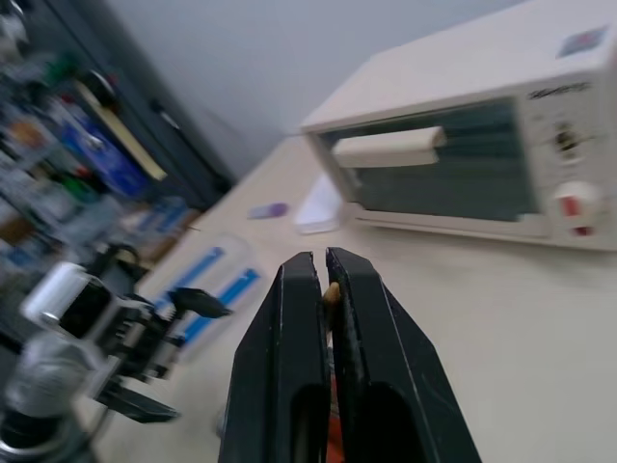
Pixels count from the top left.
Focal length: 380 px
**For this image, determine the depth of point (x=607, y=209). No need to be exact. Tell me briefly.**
Estimated at 33 cm.

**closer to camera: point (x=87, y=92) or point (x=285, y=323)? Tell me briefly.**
Point (x=285, y=323), it seems.

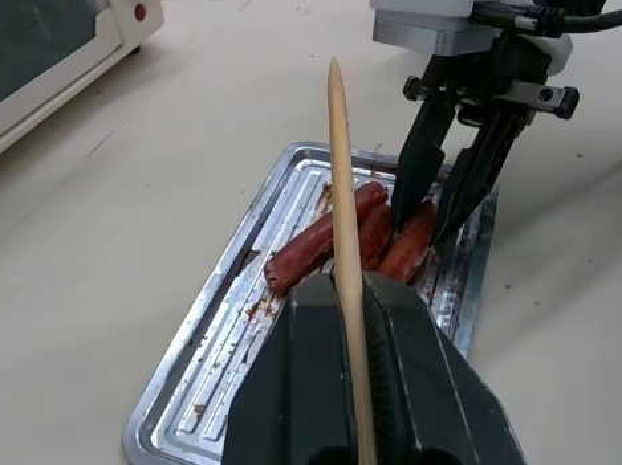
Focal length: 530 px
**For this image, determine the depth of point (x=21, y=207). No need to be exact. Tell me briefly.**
Estimated at 34 cm.

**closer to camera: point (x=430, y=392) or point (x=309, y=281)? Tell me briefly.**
Point (x=430, y=392), it seems.

